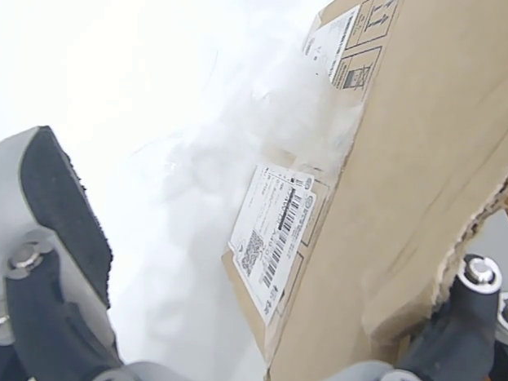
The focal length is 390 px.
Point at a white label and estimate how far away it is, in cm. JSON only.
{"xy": [280, 201], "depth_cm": 24.9}
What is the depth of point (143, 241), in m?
0.321
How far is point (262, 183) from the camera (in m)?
0.301
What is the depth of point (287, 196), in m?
0.243
